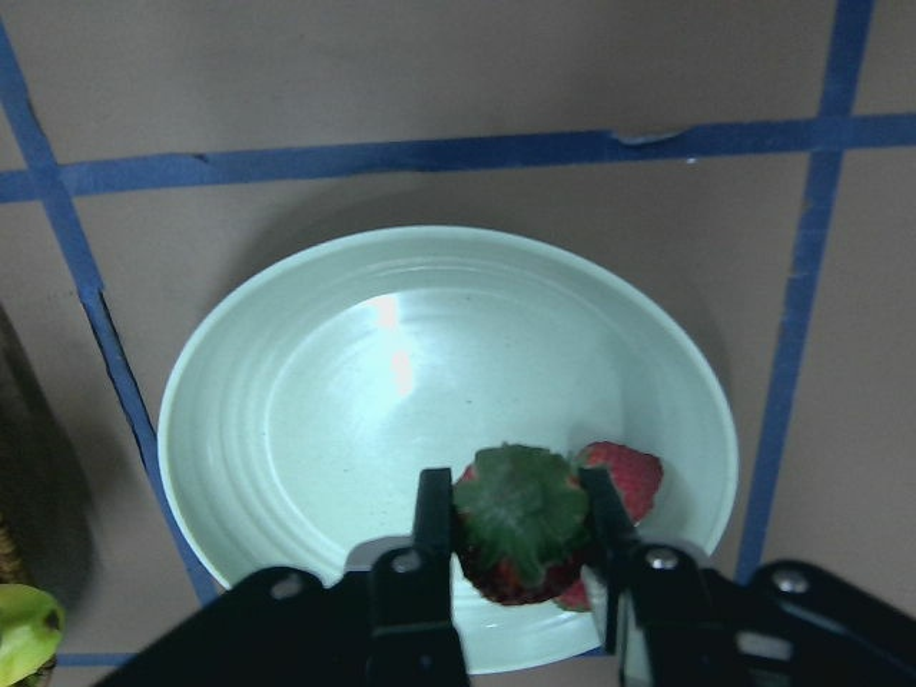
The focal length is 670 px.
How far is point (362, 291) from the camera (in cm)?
20.8
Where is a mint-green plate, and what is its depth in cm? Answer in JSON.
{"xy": [387, 354], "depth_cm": 22.6}
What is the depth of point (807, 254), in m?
0.21
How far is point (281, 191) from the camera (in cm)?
20.5
